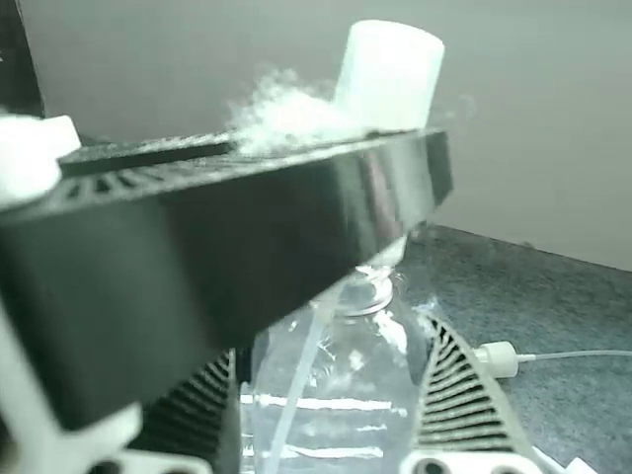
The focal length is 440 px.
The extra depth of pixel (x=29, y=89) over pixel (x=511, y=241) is 0.204 m.
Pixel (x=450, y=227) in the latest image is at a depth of 0.482 m.
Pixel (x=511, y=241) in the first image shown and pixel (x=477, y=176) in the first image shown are 0.078 m apart.
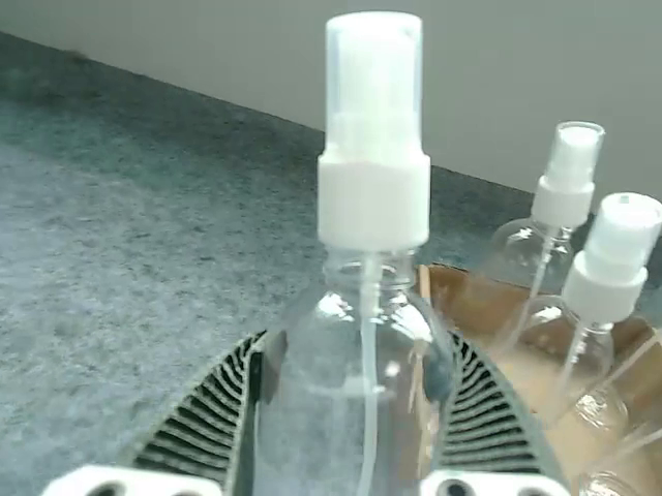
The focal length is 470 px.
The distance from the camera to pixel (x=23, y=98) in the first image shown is 0.663 m.
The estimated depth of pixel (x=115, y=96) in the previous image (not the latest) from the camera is 0.610 m.
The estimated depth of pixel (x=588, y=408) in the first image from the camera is 0.280 m.
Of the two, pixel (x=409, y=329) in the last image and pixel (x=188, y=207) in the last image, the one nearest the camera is pixel (x=409, y=329) in the last image.
